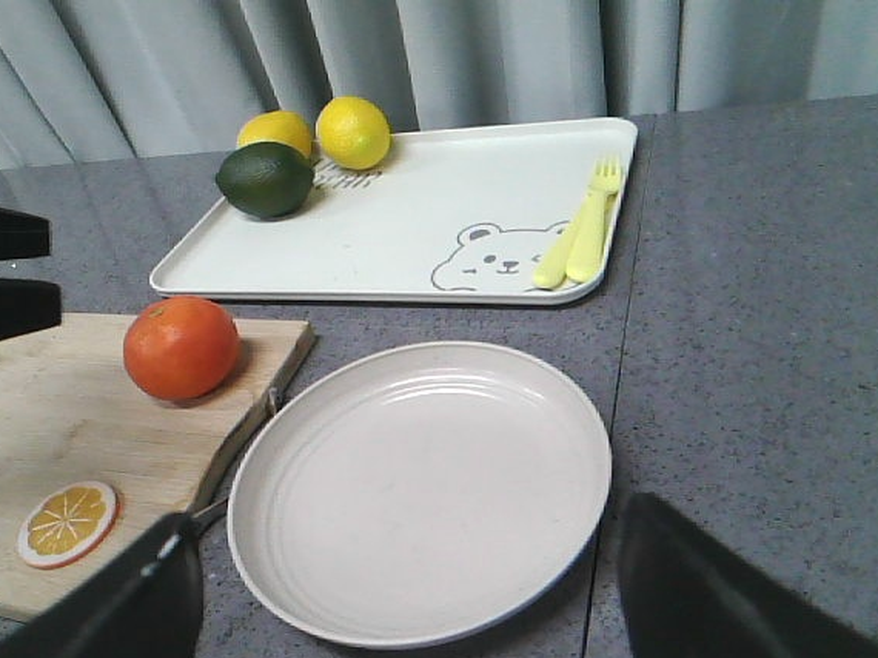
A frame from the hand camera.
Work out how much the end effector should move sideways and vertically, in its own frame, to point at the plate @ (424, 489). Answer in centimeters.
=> 0.6 centimeters right, 13.9 centimeters down.
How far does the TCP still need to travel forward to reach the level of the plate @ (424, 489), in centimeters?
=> 25.4 centimeters.
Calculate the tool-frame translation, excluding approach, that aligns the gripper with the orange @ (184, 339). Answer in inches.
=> 5.5 inches left, 3.3 inches down.
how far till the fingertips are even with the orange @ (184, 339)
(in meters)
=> 0.336 meters.
